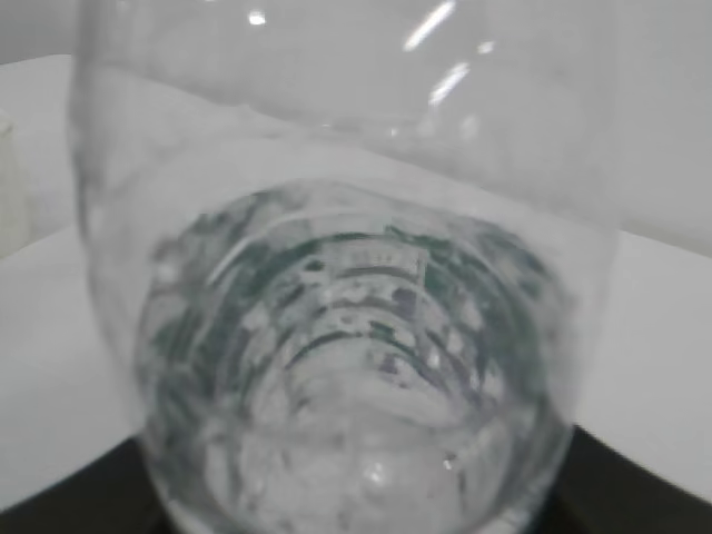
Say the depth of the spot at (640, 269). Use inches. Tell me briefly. From the lens, the spot at (640, 269) is about 15.2 inches away.
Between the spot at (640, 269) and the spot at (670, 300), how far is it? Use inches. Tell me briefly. The distance from the spot at (670, 300) to the spot at (640, 269) is 1.4 inches.
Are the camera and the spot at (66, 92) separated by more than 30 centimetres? yes
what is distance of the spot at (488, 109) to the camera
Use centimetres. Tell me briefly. The estimated depth of the spot at (488, 109) from the camera is 47.7 centimetres.
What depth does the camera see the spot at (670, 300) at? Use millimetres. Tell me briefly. The spot at (670, 300) is at a depth of 357 millimetres.
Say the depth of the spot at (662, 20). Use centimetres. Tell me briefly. Relative to the camera, the spot at (662, 20) sits at a depth of 37.5 centimetres.
